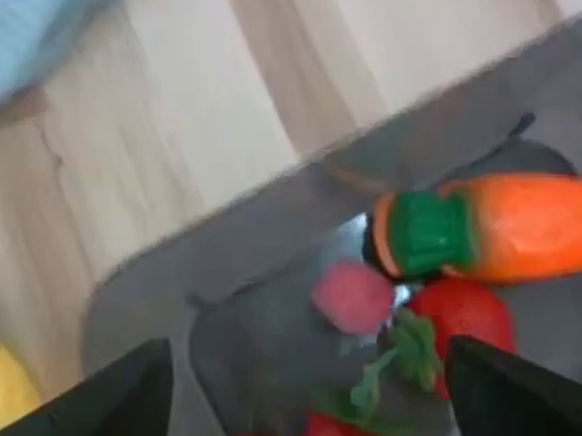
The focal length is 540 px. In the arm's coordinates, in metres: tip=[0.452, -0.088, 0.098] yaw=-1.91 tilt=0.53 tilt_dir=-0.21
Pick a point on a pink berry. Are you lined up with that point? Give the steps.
Pink berry: pixel (354, 295)
Spot straight below the gripper: (307, 355)
Offset right in the image: about 0.018 m
Offset up in the image: about 0.022 m
Image right, in the arm's axes = (cos(yaw), sin(yaw)) = (cos(-1.91), sin(-1.91)) = (-0.333, -0.943)
Image up, in the arm's axes = (-sin(yaw), cos(yaw)) = (0.943, -0.333)
Move = offset right * image right + offset up * image up = 0.018 * (-0.333, -0.943) + 0.022 * (0.943, -0.333) = (0.015, -0.024) m
New position = tip + move = (0.452, -0.088) + (0.015, -0.024) = (0.467, -0.112) m
Length of the move = sqrt(0.015^2 + (-0.024)^2) = 0.028 m
Lined up (within 0.02 m)? 0.028 >= 0.02, so no
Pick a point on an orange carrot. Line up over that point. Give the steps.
Orange carrot: pixel (505, 229)
Spot straight below the gripper: (307, 355)
Offset right in the image: about 0.067 m
Offset up in the image: about 0.043 m
Image right, in the arm's axes = (cos(yaw), sin(yaw)) = (cos(-1.91), sin(-1.91)) = (-0.333, -0.943)
Image up, in the arm's axes = (-sin(yaw), cos(yaw)) = (0.943, -0.333)
Move = offset right * image right + offset up * image up = 0.067 * (-0.333, -0.943) + 0.043 * (0.943, -0.333) = (0.018, -0.077) m
New position = tip + move = (0.452, -0.088) + (0.018, -0.077) = (0.470, -0.165) m
Length of the move = sqrt(0.018^2 + (-0.077)^2) = 0.079 m
Lined up already (within 0.02 m)? 0.079 >= 0.02, so no
